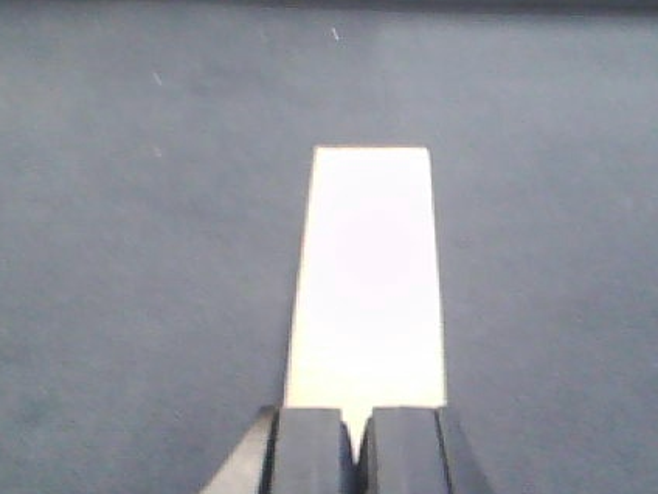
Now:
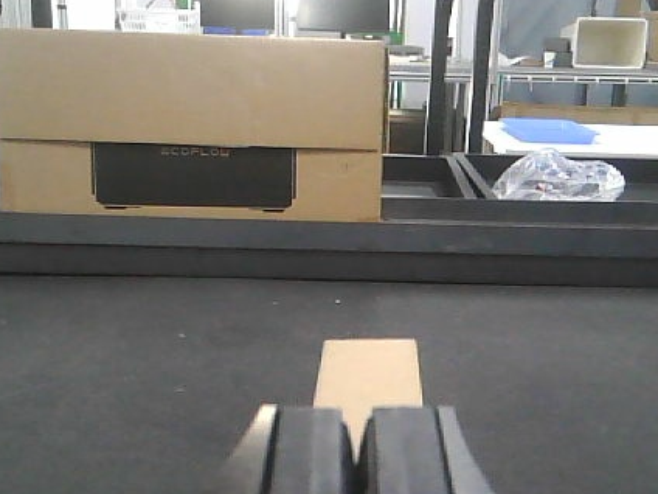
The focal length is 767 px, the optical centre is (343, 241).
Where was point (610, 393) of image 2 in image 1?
[638, 156]
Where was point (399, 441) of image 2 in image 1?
on the gripper
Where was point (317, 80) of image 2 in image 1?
out of view
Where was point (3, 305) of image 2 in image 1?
out of view
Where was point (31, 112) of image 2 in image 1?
out of view
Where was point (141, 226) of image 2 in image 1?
out of view
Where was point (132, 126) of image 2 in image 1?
out of view
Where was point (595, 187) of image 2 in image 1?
out of view
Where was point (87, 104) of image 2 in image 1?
out of view
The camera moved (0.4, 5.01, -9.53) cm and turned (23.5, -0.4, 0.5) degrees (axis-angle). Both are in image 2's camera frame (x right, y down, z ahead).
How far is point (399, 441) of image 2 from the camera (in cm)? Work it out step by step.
Match in image 1: it moves with the camera, so can't triangulate
Depth by eye ≈ 10.4 cm
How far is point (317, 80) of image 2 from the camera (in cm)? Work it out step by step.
Match in image 1: out of view, so can't triangulate
Depth by eye ≈ 92.7 cm
